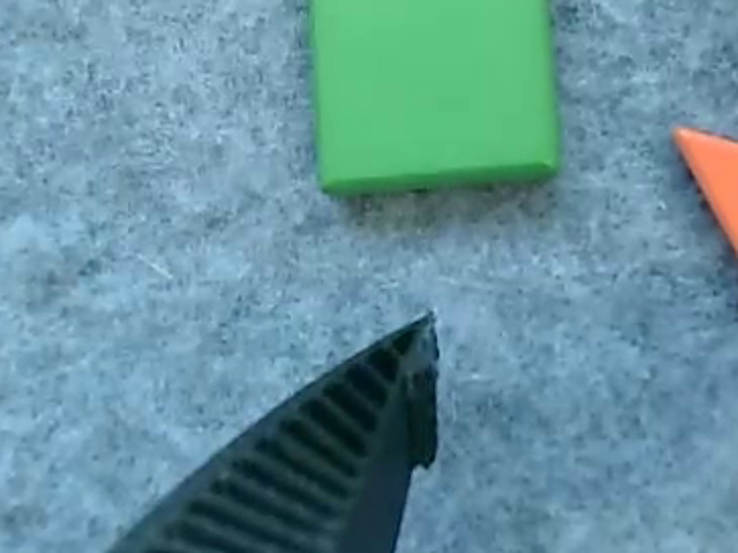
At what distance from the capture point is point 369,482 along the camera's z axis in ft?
0.338

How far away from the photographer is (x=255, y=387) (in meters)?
0.142

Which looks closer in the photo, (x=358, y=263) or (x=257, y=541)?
(x=257, y=541)

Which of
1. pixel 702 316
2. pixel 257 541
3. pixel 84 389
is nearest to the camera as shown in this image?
pixel 257 541

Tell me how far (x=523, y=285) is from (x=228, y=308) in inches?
1.77

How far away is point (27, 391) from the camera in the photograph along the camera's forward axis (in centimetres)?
15.1

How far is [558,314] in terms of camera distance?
0.430 ft

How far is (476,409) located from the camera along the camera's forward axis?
13.4 cm

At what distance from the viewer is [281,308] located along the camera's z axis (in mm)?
141

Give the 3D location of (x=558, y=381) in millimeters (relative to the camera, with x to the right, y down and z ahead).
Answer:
(27, 15, 131)

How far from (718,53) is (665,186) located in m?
0.021

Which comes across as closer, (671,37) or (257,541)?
(257,541)

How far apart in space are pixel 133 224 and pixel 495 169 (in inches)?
2.30

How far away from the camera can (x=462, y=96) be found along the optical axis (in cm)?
12.6

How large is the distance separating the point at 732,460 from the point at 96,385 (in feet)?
0.311

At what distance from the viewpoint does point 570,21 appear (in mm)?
131

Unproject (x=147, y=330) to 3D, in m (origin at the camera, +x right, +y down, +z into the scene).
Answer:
(-0.034, 0.008, 0.147)

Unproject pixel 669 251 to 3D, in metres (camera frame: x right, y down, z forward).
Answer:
(0.043, -0.003, 0.127)

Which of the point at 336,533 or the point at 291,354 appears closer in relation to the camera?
the point at 336,533

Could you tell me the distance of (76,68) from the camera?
150 mm

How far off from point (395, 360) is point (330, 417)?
1.4cm

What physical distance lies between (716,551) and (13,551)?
0.343 ft

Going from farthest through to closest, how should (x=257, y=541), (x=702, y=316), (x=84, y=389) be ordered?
(x=84, y=389) > (x=702, y=316) > (x=257, y=541)
